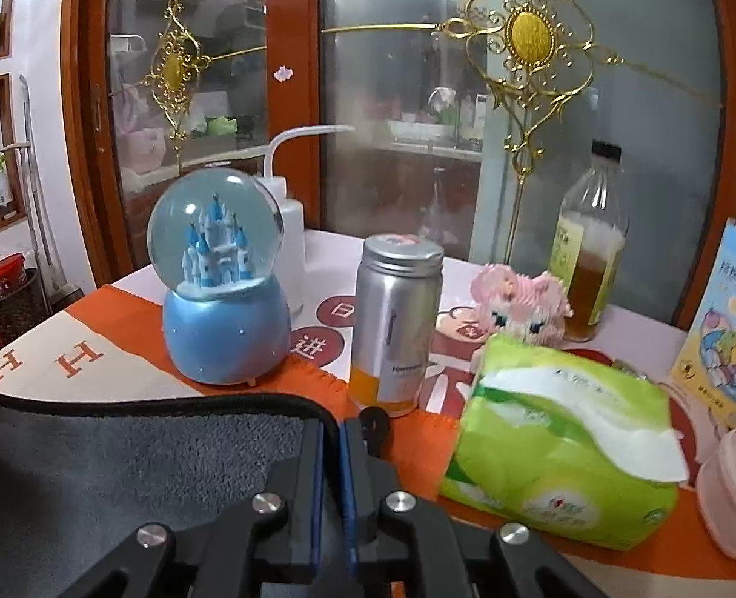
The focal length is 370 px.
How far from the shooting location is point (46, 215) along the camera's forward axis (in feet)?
3.336

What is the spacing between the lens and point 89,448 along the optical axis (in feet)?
0.466

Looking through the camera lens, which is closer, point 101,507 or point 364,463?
point 364,463

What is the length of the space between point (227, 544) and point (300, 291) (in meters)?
0.319

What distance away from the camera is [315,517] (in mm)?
70

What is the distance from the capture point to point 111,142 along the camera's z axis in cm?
79.2

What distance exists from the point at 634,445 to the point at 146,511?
24.5 cm

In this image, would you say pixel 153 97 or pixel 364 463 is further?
pixel 153 97

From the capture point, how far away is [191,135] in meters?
0.686

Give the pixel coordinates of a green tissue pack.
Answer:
(559, 448)

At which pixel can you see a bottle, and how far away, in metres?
[591, 255], 0.301 metres

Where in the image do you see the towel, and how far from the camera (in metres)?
(116,460), 0.140 metres

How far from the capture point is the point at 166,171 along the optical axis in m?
0.774

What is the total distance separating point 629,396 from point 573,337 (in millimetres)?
174

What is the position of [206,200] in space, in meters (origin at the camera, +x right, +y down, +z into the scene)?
(-0.108, -0.070, 0.230)

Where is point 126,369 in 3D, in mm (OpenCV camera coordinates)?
(-205, 57, 264)

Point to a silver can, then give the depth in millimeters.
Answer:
[394, 328], 219 millimeters

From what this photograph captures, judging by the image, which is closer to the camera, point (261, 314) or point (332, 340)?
point (261, 314)

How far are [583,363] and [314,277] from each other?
0.315 m

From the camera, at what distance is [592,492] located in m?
0.136

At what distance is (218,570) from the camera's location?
0.154 ft
